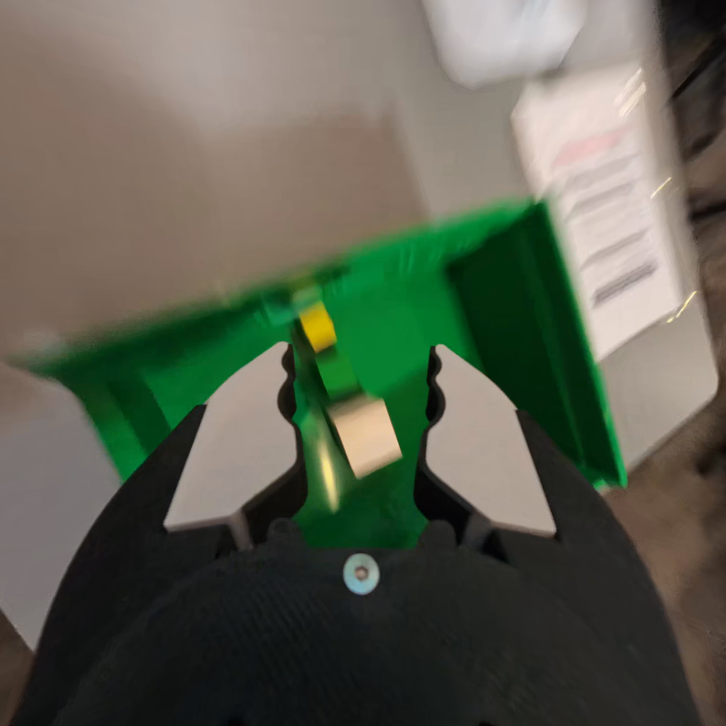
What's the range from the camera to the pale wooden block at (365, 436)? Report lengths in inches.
Around 8.5 in.
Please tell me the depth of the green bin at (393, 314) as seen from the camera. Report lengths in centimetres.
Around 27.0 cm.
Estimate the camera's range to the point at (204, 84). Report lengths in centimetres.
Around 21.8 cm.
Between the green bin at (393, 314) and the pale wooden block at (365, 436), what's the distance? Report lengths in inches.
Around 4.4 in.
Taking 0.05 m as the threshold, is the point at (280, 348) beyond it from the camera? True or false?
True.
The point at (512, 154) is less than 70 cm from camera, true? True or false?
True.
